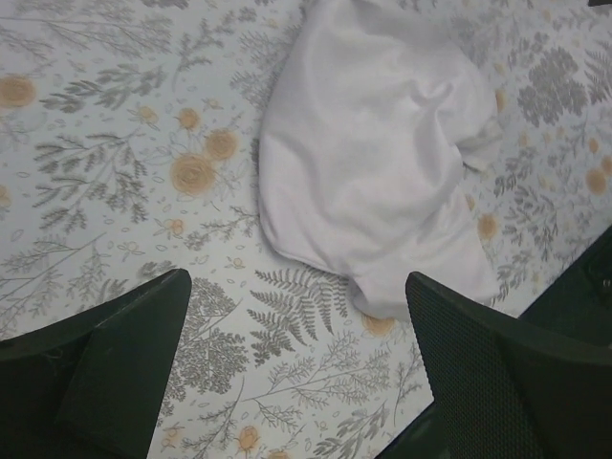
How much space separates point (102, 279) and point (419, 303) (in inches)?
11.06

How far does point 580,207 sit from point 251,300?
0.481 metres

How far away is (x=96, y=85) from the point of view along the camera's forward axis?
336 mm

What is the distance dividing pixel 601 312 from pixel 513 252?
168mm

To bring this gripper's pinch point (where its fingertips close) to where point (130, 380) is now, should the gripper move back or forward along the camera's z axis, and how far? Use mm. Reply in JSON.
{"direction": "back", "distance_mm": 49}

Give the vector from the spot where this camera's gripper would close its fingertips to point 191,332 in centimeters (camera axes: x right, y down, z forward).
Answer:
(-9.5, 7.1, 18.7)

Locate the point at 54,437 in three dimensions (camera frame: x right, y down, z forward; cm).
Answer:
(-4.7, 4.0, 7.2)

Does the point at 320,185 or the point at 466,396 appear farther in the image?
the point at 320,185

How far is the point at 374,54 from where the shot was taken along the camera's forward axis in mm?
389

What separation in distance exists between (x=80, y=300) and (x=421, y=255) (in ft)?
1.119

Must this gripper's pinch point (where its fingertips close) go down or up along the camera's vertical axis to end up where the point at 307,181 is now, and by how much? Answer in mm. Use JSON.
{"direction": "up", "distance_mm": 69}

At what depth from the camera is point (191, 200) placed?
1.150 ft

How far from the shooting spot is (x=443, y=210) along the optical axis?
1.444 ft

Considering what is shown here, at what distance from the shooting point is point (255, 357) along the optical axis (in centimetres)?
35.2

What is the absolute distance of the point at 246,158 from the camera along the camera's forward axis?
0.372m

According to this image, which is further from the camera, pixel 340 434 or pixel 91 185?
pixel 340 434

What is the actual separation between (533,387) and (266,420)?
12.75 inches

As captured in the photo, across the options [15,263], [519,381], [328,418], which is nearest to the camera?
[519,381]

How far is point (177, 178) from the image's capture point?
349 millimetres

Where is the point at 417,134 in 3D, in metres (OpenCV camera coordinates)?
(0.125, -0.104, 0.393)

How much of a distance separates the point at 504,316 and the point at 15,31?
0.421 meters

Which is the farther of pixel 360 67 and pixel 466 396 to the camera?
pixel 360 67

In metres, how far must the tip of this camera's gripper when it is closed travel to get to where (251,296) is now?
0.217

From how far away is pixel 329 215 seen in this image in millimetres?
370

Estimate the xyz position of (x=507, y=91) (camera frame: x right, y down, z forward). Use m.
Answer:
(0.283, -0.192, 0.502)

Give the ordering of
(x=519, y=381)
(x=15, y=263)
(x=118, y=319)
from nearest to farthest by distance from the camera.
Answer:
(x=519, y=381)
(x=118, y=319)
(x=15, y=263)

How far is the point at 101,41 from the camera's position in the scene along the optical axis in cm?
34.2
